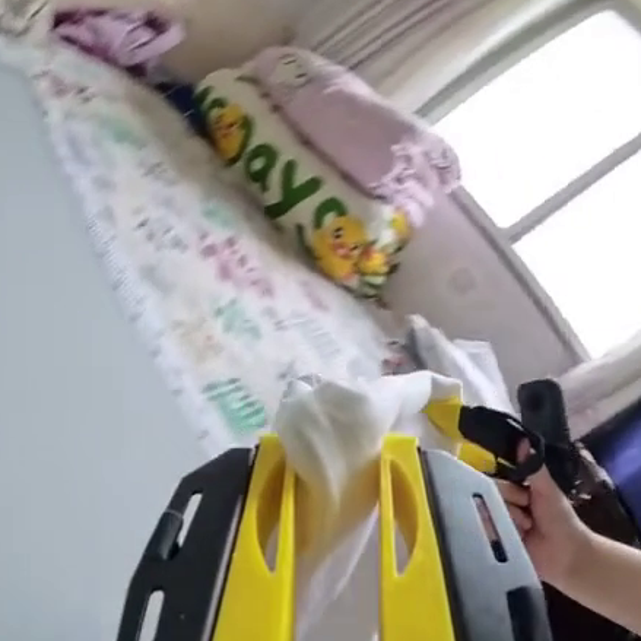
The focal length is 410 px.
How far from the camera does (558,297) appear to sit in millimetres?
1572

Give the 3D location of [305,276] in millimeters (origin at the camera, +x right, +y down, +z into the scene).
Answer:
(-39, -119, 1118)

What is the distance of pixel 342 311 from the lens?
1.16 m

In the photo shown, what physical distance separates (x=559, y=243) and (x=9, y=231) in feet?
5.96

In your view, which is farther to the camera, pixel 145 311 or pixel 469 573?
pixel 145 311

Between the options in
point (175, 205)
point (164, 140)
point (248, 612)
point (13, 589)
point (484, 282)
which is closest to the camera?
point (248, 612)

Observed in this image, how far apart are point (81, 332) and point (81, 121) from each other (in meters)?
0.64

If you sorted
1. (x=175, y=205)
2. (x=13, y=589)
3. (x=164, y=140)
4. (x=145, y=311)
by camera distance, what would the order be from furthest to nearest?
(x=164, y=140)
(x=175, y=205)
(x=145, y=311)
(x=13, y=589)

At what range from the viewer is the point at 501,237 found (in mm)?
1575

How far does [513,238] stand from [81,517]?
5.896 feet

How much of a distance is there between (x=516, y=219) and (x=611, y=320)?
587mm

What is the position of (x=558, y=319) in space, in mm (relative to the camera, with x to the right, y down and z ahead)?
(905, -45, 1427)

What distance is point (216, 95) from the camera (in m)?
1.31

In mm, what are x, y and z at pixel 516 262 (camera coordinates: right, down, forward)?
(758, -259, 1523)

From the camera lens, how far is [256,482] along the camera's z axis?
0.308 ft

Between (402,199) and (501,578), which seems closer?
(501,578)

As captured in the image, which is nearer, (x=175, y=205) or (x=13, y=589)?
(x=13, y=589)

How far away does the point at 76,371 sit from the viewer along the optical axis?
346 mm

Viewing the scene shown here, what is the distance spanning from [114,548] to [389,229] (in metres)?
1.13

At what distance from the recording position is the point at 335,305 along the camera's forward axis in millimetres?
1140

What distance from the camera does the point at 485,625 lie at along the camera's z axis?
5.5 centimetres

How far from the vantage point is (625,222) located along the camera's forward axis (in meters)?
1.46

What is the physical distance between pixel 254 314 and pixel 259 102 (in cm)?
89.4
